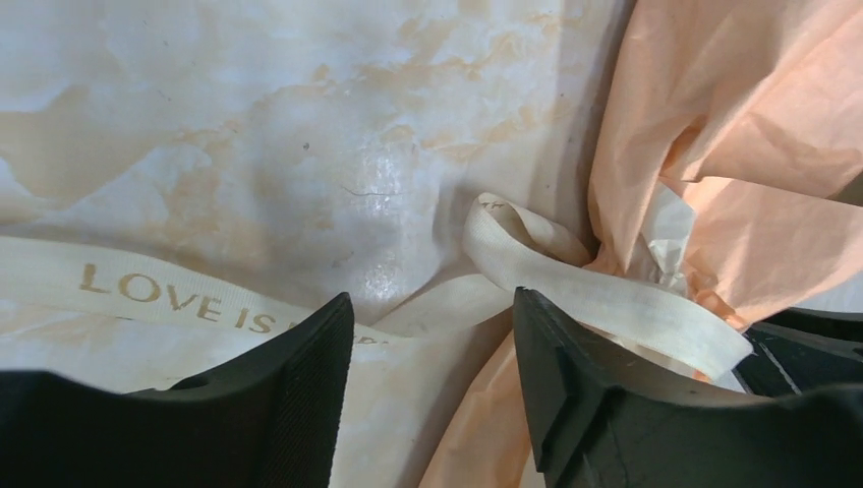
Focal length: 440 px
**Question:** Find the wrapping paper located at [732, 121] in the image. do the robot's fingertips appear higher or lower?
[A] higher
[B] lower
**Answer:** [B]

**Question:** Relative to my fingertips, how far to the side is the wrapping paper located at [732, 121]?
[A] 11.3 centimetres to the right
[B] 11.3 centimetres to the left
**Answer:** [A]

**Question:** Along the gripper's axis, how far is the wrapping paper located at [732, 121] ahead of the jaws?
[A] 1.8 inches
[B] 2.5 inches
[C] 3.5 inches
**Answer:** [B]

